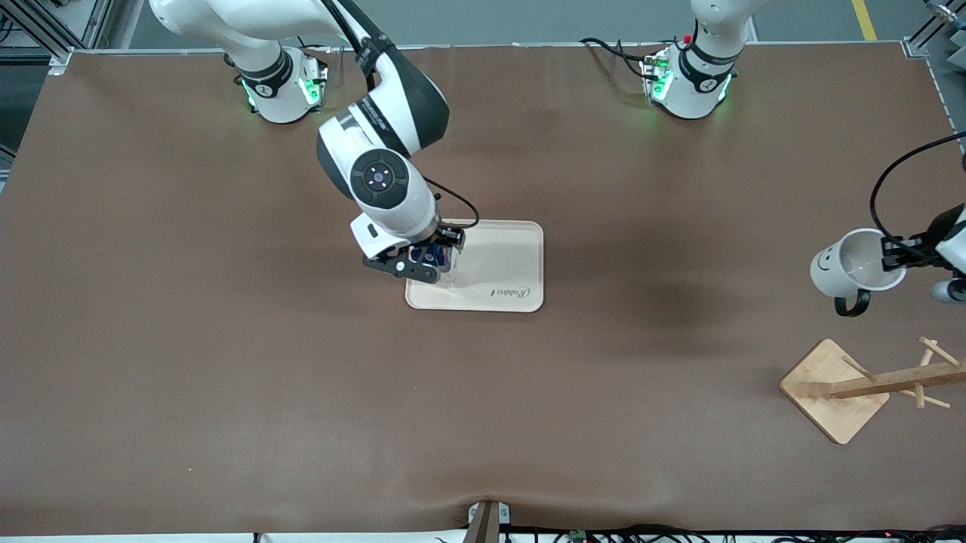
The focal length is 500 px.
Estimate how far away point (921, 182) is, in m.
1.19
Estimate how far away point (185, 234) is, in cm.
117.7
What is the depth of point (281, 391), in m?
1.05
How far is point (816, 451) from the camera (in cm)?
98.3
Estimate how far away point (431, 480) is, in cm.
97.7
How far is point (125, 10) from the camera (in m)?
2.51
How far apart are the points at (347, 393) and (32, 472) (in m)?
0.64
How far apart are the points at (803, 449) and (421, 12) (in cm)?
240.1
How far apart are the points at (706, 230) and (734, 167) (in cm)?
19.6
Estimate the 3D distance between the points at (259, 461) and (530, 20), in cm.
224.3
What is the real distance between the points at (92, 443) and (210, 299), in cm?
35.9
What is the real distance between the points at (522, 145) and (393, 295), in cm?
48.7
